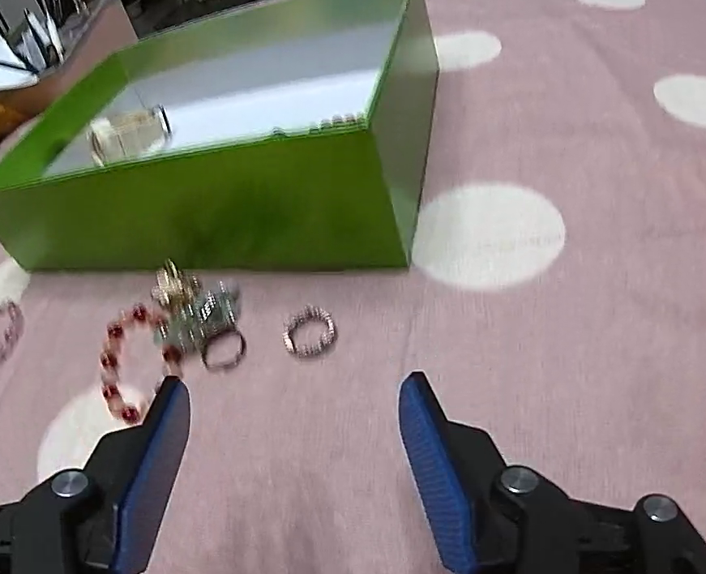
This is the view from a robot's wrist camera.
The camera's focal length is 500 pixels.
From where this photo was taken, how far away is the point at (x=329, y=277)?
About 22.5 cm.
Of the point at (x=685, y=206) and the point at (x=44, y=242), which is a longer way from the camera?
It's the point at (x=44, y=242).
How far do you reckon the point at (x=685, y=206) is from the point at (x=109, y=287)?
About 30.8 cm apart.
Is the distance from the camera to the point at (x=510, y=237) greater than the distance to the point at (x=321, y=419)? True or false?
true
